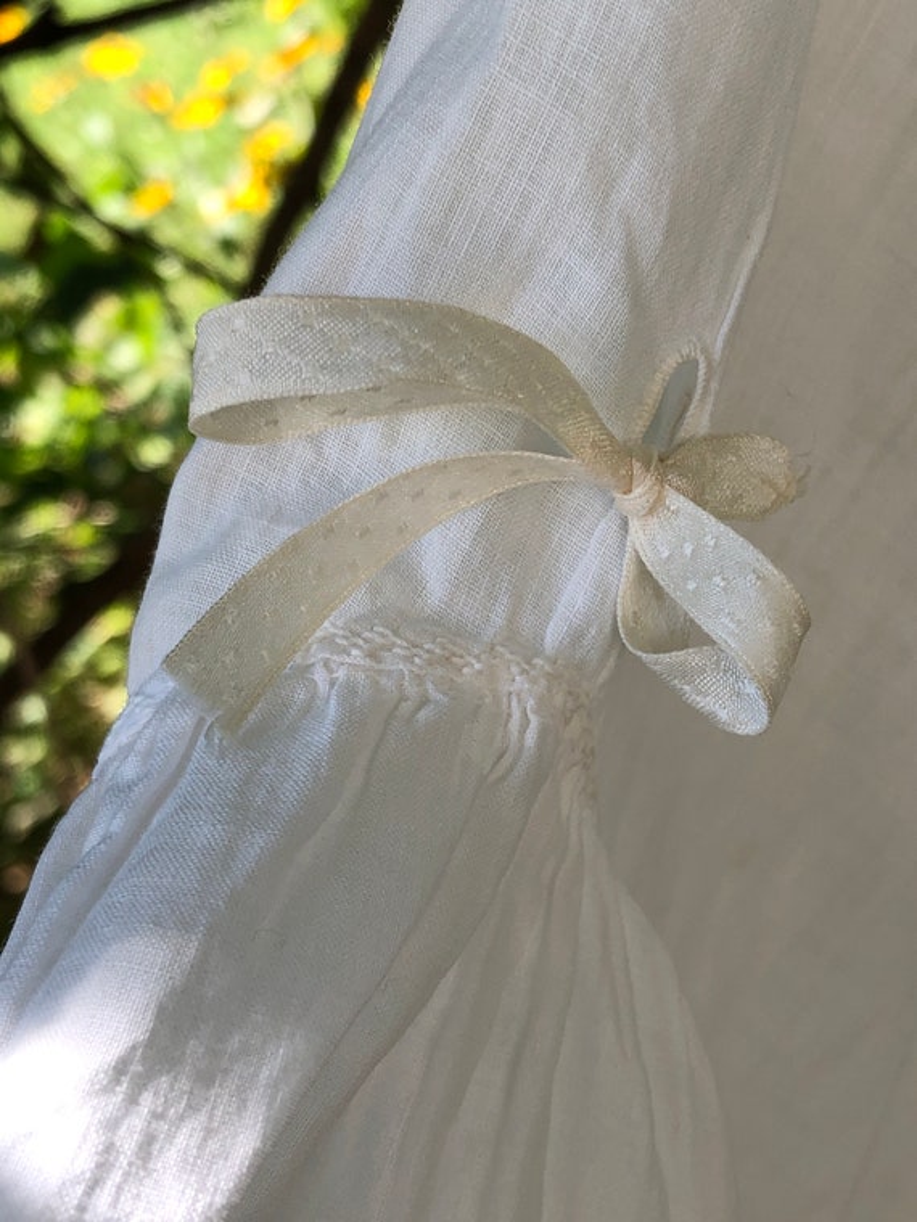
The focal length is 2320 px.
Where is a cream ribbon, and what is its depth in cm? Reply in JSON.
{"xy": [364, 533], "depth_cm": 37.2}
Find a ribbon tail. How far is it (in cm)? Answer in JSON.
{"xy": [332, 571], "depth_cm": 37.1}
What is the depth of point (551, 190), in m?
0.38
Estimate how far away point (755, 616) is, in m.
0.38
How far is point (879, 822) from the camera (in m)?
0.51
